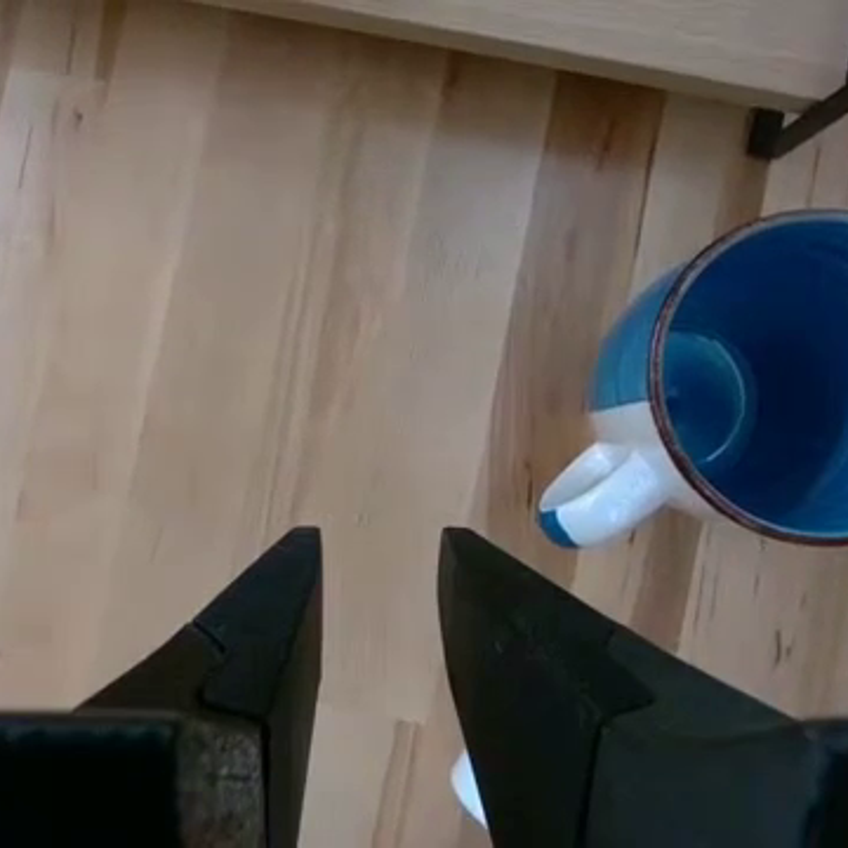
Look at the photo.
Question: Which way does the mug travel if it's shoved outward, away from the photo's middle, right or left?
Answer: right

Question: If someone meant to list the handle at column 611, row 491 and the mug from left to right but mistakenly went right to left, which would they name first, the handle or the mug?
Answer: the mug

